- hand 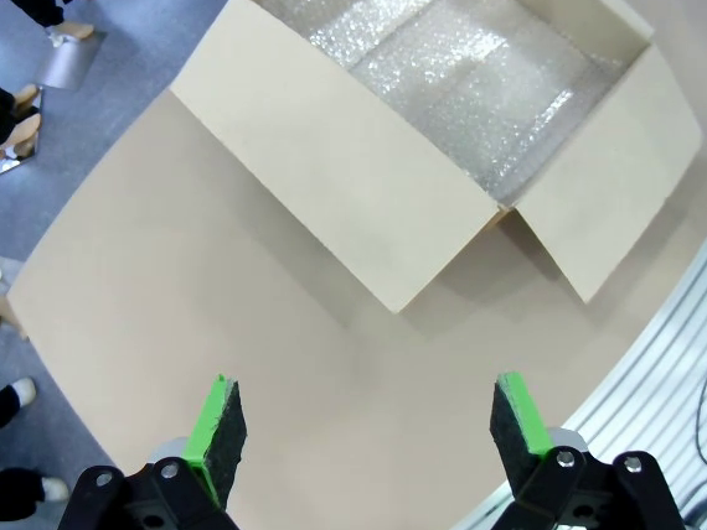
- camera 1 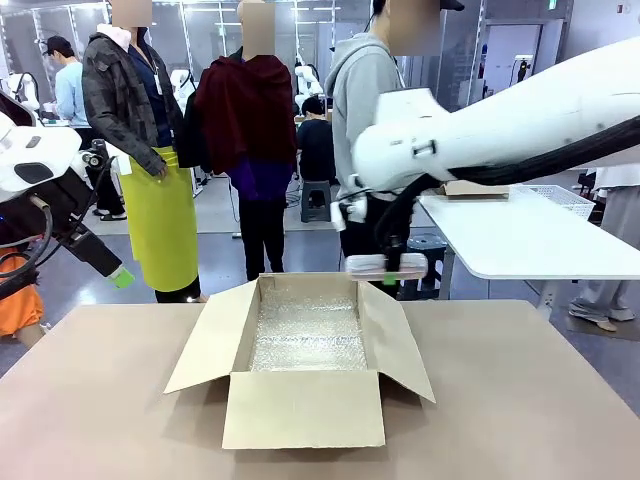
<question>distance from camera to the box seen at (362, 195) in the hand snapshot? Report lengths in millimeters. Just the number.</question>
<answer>376</answer>
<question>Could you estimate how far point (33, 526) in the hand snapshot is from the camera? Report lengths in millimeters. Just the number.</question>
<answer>1359</answer>
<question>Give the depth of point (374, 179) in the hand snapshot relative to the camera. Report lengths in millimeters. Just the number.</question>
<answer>371</answer>
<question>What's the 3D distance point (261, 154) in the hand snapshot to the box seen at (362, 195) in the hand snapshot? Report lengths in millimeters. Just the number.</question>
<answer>106</answer>
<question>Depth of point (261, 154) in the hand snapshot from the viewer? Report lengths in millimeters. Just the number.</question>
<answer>402</answer>
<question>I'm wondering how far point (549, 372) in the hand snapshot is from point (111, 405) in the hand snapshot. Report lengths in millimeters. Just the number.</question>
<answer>494</answer>
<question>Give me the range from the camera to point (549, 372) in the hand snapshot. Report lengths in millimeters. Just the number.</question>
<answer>422</answer>
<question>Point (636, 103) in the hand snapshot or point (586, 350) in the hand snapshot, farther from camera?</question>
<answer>point (586, 350) in the hand snapshot</answer>
